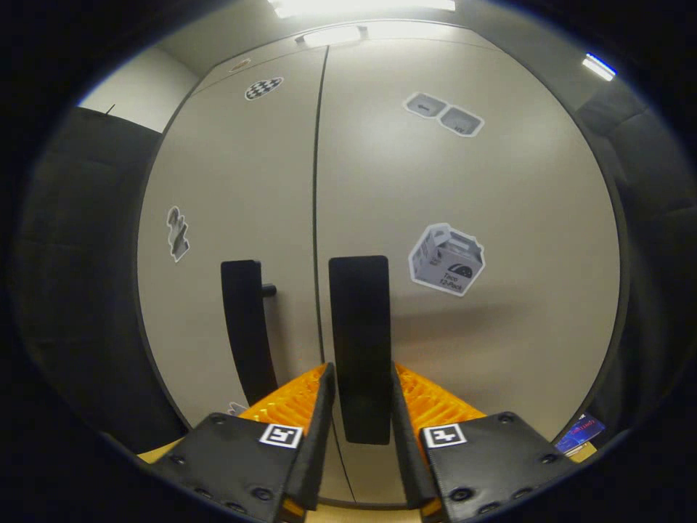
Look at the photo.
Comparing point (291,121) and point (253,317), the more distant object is point (291,121).
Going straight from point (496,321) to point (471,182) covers ten centimetres.
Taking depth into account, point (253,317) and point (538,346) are nineteen centimetres apart.
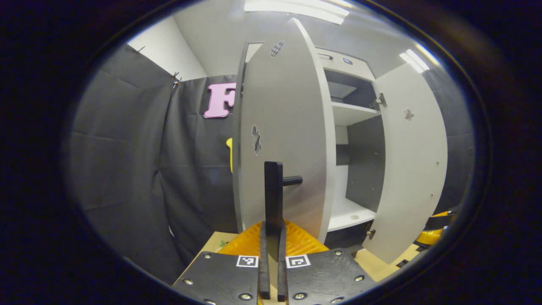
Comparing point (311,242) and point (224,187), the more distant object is point (224,187).
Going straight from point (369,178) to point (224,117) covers thirty centimetres.
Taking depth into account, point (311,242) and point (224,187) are twenty-three centimetres apart.
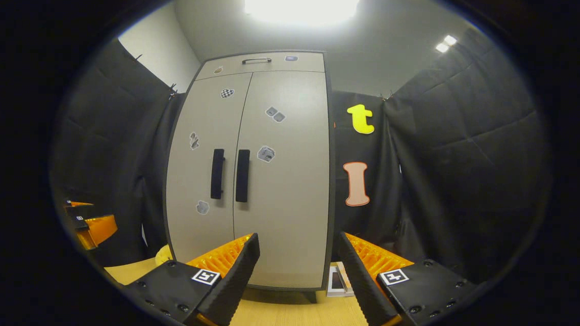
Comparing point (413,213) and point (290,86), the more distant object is point (413,213).
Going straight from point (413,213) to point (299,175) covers eighty-three centimetres.
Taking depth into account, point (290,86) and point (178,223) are sixty centimetres apart.
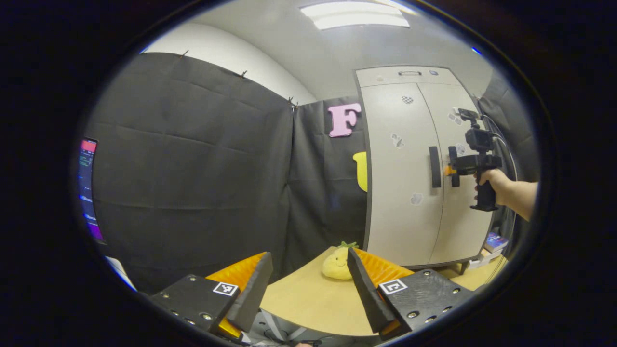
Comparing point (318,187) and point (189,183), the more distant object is point (318,187).
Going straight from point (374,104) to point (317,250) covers one hundred twenty-one centimetres.
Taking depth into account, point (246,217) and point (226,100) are eighty-eight centimetres apart.
